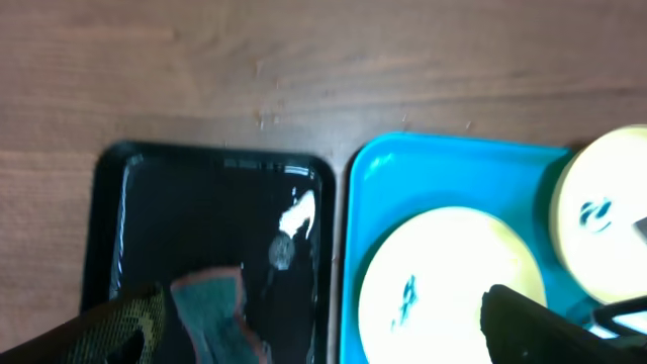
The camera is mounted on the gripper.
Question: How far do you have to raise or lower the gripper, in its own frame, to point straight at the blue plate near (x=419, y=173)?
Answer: Down: 2.5 inches.

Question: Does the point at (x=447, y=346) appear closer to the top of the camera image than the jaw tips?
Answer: No.

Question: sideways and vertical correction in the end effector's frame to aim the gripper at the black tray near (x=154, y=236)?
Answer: Left: 5.8 inches and down: 3.7 inches.

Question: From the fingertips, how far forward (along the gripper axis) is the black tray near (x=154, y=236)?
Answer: Approximately 6.3 inches.

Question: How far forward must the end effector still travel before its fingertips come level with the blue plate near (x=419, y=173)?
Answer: Approximately 9.0 inches.

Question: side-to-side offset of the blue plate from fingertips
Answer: Right: 3.7 inches.

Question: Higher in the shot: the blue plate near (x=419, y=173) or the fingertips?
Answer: The blue plate near (x=419, y=173).

